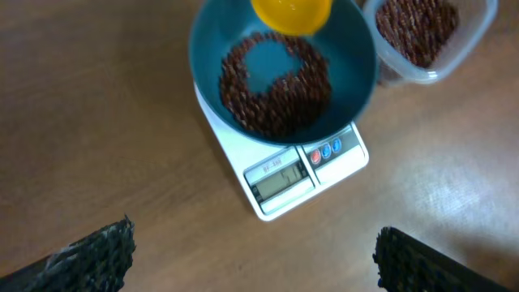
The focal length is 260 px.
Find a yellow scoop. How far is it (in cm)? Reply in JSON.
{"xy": [296, 17], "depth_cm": 22.5}
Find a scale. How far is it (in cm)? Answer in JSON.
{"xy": [285, 173], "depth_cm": 29.9}
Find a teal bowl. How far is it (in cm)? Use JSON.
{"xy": [228, 21], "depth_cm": 26.5}
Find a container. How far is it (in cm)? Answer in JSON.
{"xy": [392, 70], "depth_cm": 30.3}
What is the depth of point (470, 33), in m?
0.298
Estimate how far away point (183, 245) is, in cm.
29.2
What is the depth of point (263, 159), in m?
0.295
